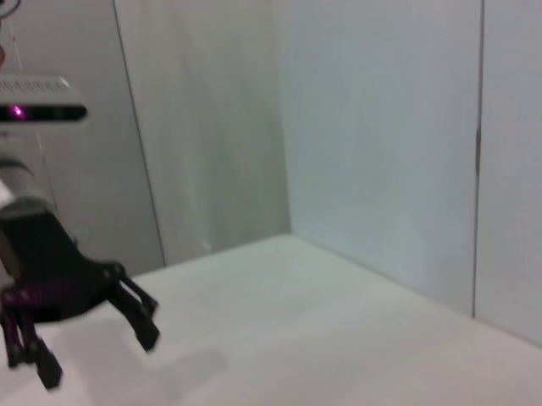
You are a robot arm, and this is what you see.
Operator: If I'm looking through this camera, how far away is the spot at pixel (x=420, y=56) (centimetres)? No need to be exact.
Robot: It's about 58 centimetres away.
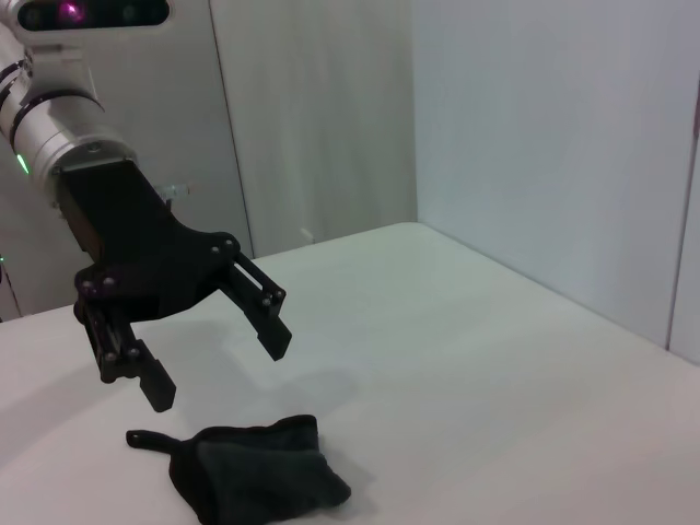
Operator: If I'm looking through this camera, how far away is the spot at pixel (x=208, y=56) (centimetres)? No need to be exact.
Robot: It's about 191 centimetres away.
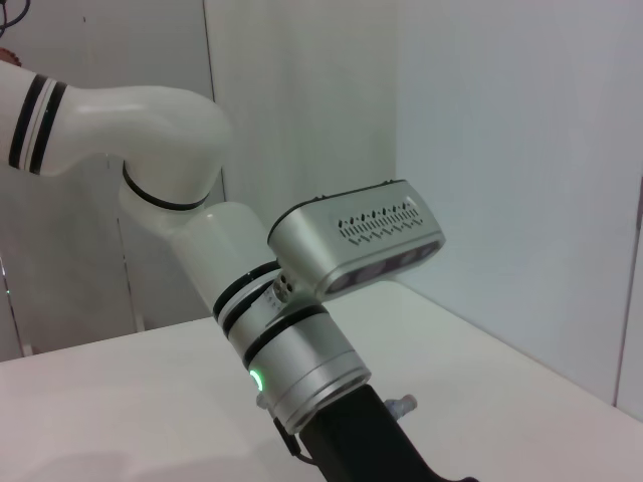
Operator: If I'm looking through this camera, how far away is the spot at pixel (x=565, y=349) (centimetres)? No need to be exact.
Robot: It's about 63 centimetres away.
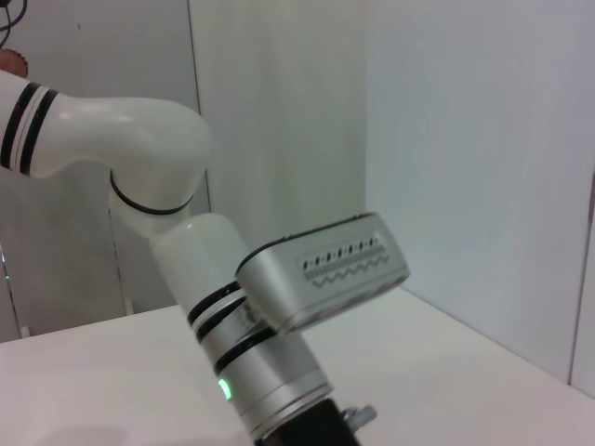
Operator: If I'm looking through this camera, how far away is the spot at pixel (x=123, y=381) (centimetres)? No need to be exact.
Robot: It's about 60 centimetres away.
